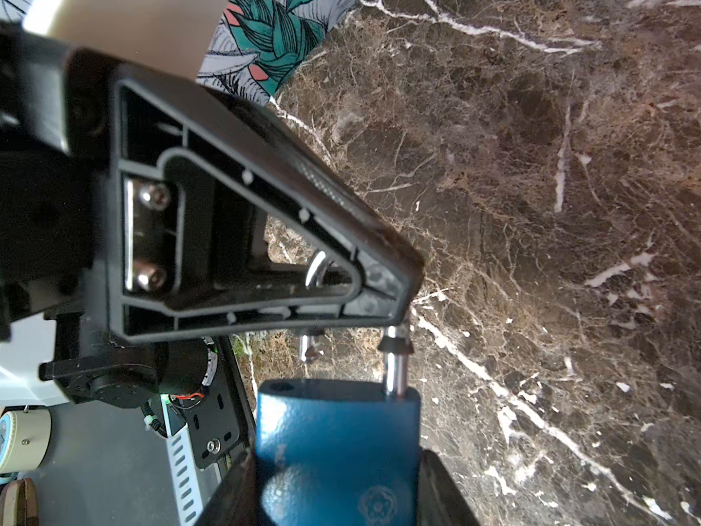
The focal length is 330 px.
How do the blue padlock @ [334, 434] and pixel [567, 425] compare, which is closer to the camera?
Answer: the blue padlock @ [334, 434]
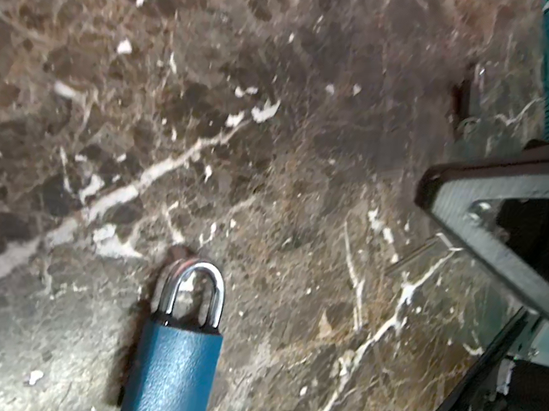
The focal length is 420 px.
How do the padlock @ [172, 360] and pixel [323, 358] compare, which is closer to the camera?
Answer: the padlock @ [172, 360]
